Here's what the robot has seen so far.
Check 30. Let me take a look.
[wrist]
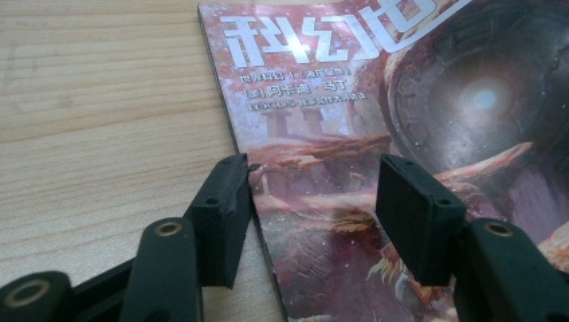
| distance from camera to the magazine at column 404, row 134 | 13.5cm |
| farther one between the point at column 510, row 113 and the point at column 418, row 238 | the point at column 510, row 113 |
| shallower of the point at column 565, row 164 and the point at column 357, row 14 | the point at column 565, row 164 |
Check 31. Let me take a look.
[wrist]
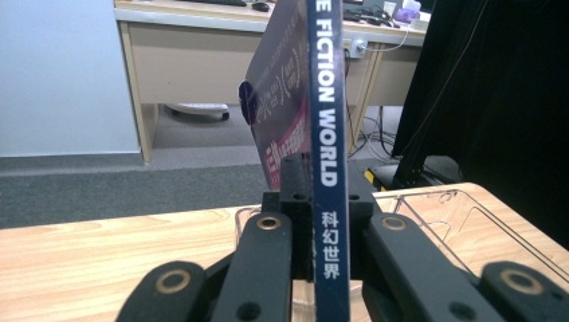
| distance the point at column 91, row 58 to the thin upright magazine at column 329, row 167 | 140.8cm |
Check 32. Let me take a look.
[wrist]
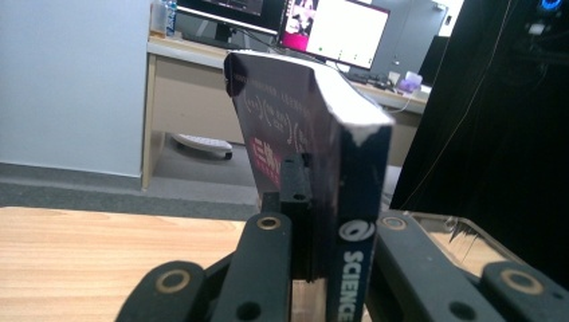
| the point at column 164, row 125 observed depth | 138.9cm |
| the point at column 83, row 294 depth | 28.1cm |
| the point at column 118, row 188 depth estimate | 143.9cm |
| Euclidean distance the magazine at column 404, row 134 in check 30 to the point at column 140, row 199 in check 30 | 11.5cm |
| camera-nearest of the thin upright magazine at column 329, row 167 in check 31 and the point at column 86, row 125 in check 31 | the thin upright magazine at column 329, row 167 in check 31 |
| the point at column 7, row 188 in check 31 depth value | 123.5cm |
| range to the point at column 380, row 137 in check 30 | 13.1cm |
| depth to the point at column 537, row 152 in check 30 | 11.8cm |
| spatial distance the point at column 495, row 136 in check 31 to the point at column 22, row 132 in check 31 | 212.3cm |
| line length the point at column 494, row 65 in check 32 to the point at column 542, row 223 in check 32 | 70.0cm |
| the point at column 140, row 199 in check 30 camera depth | 10.3cm |
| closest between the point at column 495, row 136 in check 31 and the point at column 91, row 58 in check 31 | the point at column 91, row 58 in check 31 |
